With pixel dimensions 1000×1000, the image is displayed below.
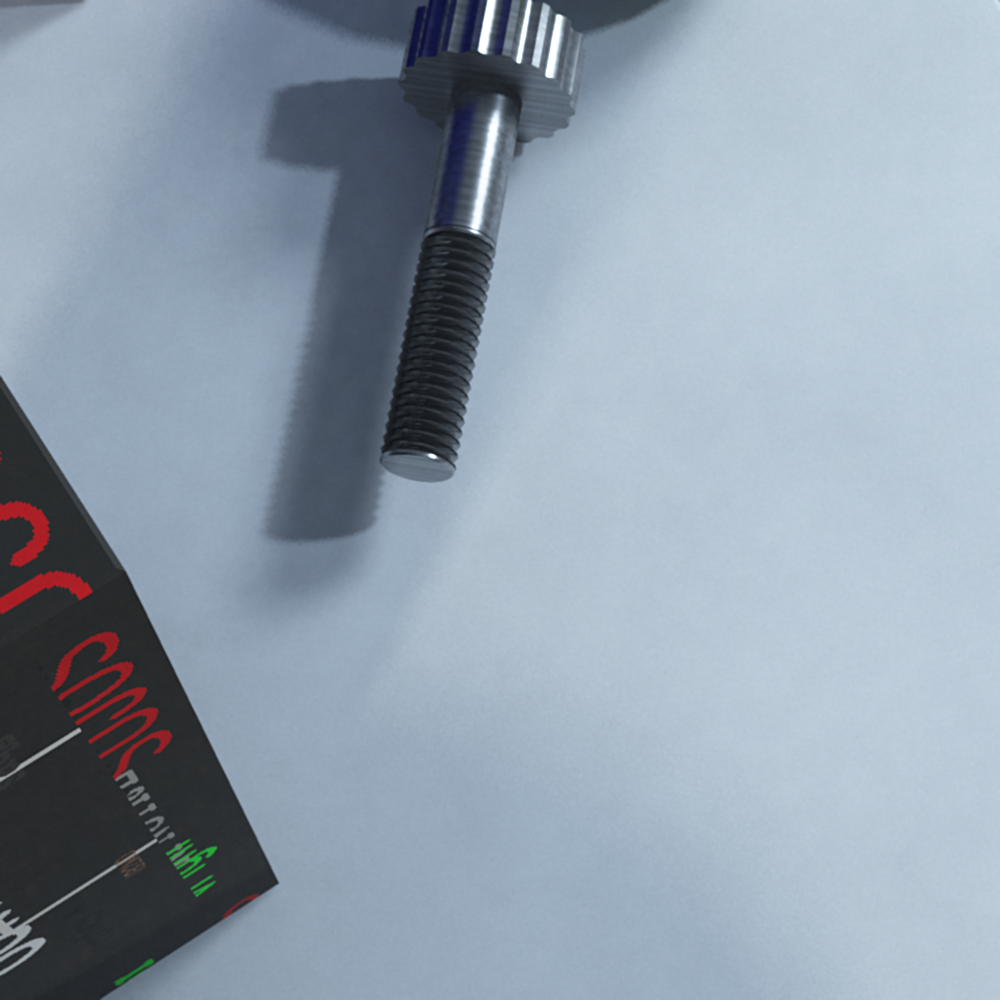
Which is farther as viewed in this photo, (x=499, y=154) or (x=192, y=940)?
(x=499, y=154)

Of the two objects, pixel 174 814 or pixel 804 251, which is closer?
pixel 174 814

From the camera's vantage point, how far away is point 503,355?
1.630 ft

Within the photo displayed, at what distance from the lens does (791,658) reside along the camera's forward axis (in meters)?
0.474

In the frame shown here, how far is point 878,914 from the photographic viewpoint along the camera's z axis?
1.496ft

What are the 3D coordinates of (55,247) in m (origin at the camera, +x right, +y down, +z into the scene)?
(-0.097, -0.055, 0.506)

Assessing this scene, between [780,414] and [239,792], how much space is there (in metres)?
0.138

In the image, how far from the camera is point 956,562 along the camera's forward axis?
18.93 inches

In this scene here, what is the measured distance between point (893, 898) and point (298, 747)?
122 millimetres

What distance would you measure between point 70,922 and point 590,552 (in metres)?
0.143

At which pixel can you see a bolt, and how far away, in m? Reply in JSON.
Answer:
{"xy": [482, 112], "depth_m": 0.486}

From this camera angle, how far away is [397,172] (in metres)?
0.512

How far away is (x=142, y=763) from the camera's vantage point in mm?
338

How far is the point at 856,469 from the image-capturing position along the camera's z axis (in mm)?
488

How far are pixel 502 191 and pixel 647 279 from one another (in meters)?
0.040

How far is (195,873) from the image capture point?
411 millimetres

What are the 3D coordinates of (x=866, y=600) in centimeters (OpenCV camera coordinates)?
(7.6, 2.1, 47.8)
